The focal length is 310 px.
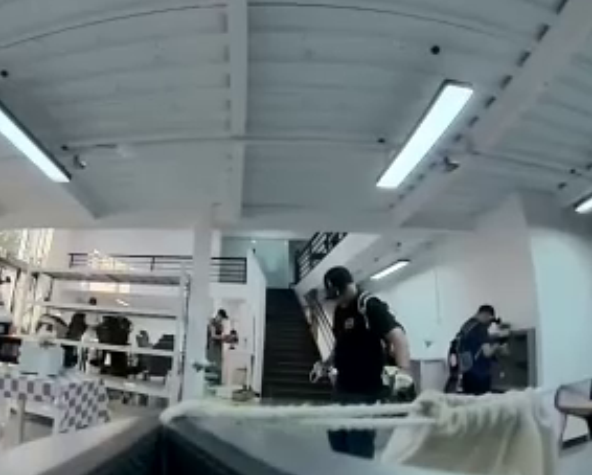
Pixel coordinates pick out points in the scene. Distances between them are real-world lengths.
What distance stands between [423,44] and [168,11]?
63.23 inches

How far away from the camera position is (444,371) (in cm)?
450.7

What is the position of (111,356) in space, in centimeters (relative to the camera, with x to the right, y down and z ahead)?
(-221.9, 154.2, 331.9)

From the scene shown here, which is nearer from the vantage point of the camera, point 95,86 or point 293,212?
point 95,86

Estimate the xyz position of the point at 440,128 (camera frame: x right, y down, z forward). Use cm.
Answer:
(99.6, -71.3, 219.9)

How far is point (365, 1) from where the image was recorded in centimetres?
170.6

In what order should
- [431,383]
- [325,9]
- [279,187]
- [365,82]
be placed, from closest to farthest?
[325,9]
[365,82]
[279,187]
[431,383]

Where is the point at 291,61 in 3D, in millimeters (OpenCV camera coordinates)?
(37, -1176, 2082)

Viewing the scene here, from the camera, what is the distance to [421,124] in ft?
7.111

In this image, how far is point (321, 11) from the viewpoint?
5.728ft

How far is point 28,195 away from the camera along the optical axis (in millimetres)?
3060

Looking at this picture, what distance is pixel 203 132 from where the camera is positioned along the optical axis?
2.632 metres

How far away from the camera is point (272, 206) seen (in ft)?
13.578

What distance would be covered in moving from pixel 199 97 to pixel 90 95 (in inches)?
33.47

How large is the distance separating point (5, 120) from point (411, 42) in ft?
9.078

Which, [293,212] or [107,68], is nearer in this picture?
[107,68]

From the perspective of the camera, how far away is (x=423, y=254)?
5603 millimetres

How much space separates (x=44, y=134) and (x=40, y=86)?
67.6 centimetres

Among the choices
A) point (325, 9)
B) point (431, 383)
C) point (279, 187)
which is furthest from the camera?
point (431, 383)

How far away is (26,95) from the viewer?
67.93 inches

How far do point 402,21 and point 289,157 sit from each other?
63.11 inches

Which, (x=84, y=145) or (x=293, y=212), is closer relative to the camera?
(x=84, y=145)

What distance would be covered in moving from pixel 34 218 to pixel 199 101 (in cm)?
307.8
